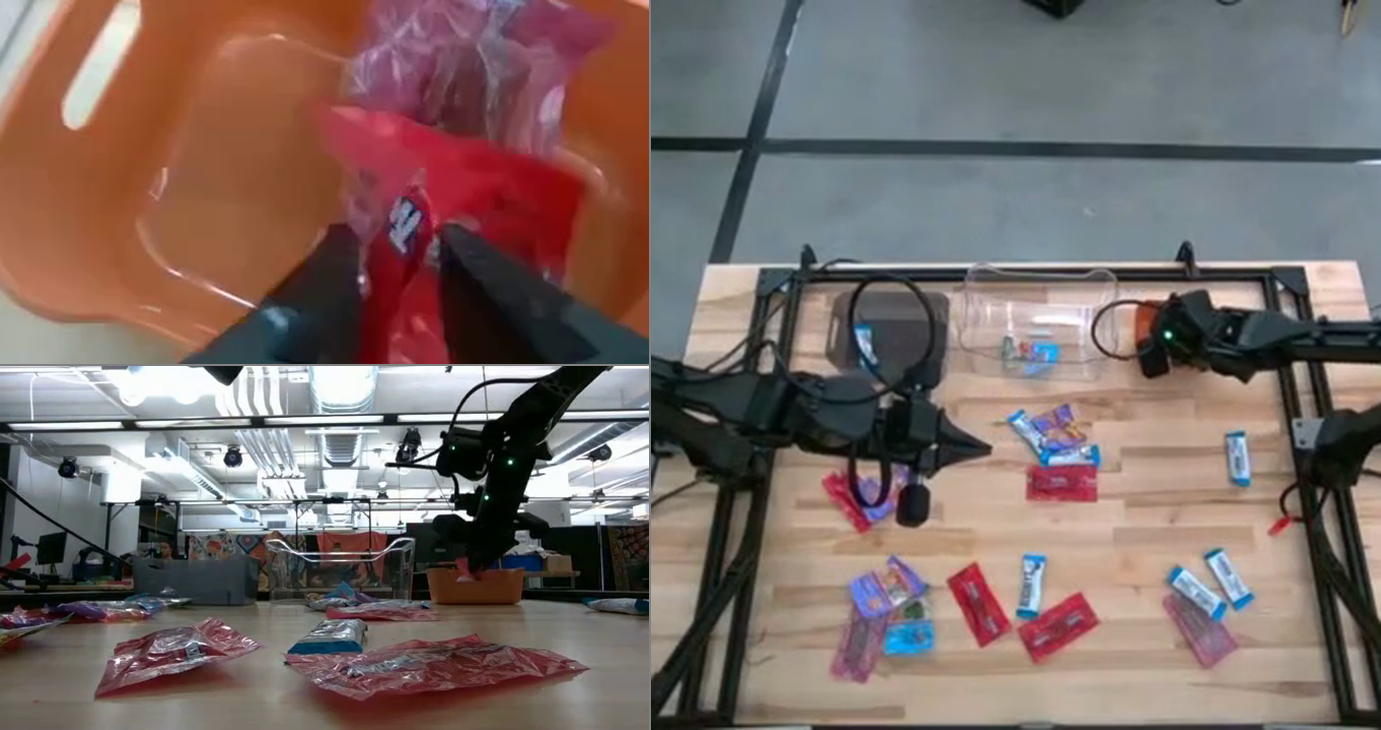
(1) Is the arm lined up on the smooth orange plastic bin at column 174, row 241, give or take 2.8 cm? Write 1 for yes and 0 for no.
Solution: 0
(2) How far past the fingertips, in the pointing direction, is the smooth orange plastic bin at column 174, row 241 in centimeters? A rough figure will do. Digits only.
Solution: 4
